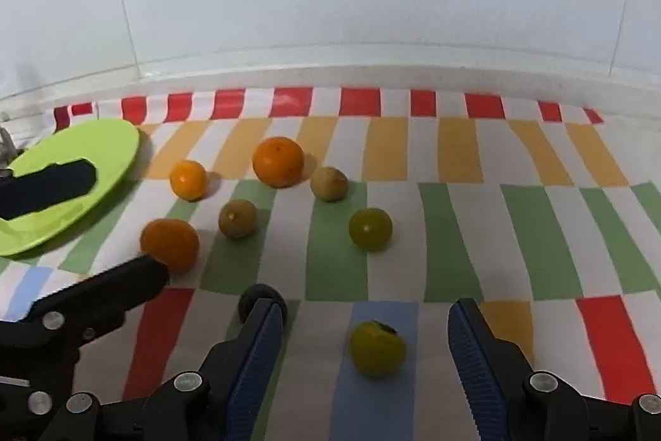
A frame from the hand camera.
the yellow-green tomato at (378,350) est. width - 1 in
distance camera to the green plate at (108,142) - 14 in
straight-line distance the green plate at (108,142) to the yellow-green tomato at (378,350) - 14 in
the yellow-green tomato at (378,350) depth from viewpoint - 7 in
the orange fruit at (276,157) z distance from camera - 11 in
